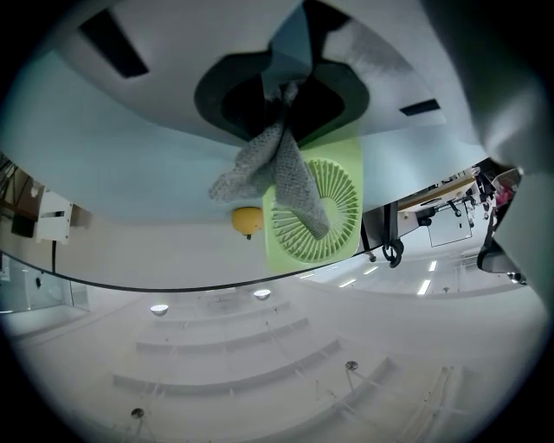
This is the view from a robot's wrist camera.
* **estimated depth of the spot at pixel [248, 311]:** 4.34 m
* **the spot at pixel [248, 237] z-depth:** 0.35 m
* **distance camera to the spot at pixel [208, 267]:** 0.41 m
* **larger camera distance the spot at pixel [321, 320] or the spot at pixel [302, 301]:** The spot at pixel [302, 301]
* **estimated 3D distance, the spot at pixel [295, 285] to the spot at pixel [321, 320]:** 1.68 m
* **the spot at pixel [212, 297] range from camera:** 5.05 m
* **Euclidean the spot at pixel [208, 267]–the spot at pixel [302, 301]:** 4.72 m
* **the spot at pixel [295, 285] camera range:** 4.60 m
